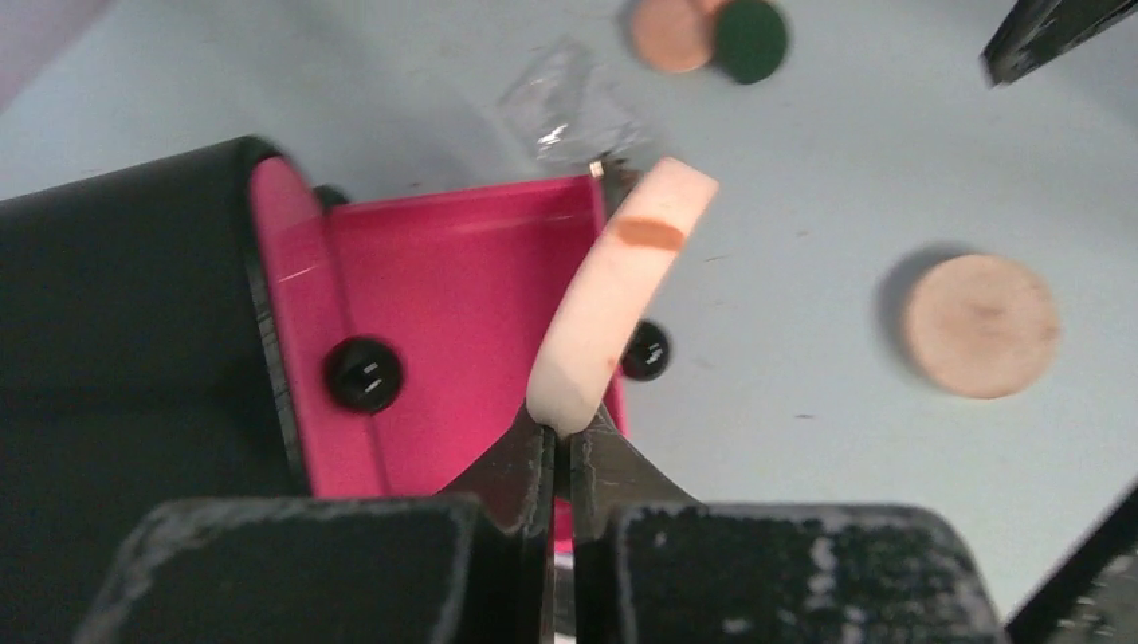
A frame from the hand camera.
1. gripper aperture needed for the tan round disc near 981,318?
0.091 metres
